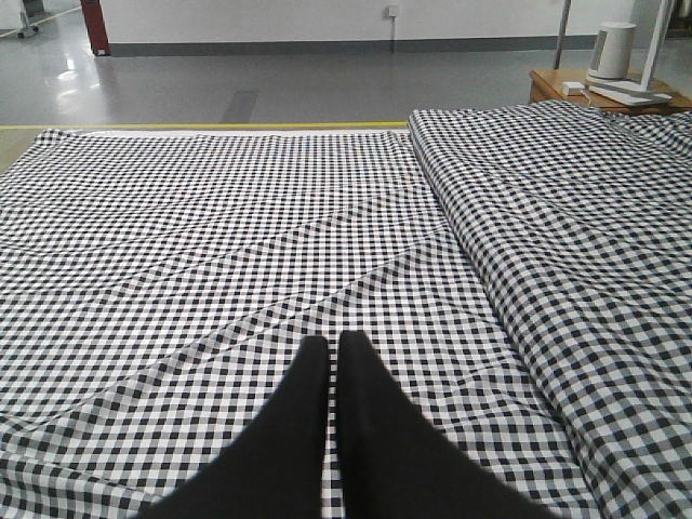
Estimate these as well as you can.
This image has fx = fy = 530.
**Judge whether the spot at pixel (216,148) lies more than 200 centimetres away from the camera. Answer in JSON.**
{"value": false}

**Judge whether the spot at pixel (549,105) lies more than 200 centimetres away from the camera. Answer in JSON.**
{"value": false}

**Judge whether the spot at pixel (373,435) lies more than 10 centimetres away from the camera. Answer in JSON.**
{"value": false}

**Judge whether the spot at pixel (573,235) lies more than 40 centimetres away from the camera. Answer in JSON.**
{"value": true}

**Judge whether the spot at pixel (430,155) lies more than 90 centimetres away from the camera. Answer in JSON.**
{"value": true}

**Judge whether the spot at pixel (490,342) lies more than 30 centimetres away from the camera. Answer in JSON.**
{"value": true}

